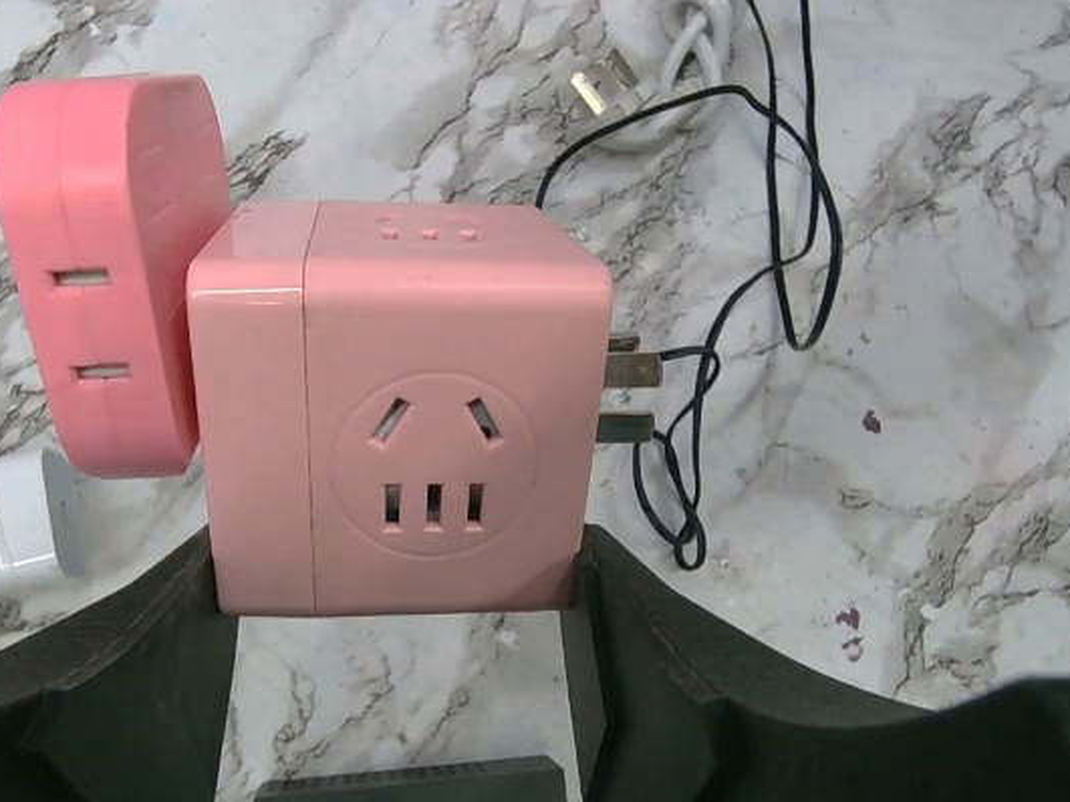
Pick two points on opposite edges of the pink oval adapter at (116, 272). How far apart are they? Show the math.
Actual size ≈ 5.3 cm
Edges: (103, 79), (130, 477)
Size in pixels = √((130 − 103)² + (477 − 79)²) = 399 px
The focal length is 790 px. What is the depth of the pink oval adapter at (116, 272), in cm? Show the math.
Distance = focal length × actual size ÷ size in pixels = 790 × 5.3 ÷ 399 = 10.5 cm
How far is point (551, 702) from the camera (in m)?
0.284
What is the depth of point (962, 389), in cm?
32.5
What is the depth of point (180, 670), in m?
0.108
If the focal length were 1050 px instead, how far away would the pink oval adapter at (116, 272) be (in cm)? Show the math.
Distance = focal length × actual size ÷ size in pixels = 1050 × 5.3 ÷ 399 = 13.9 cm
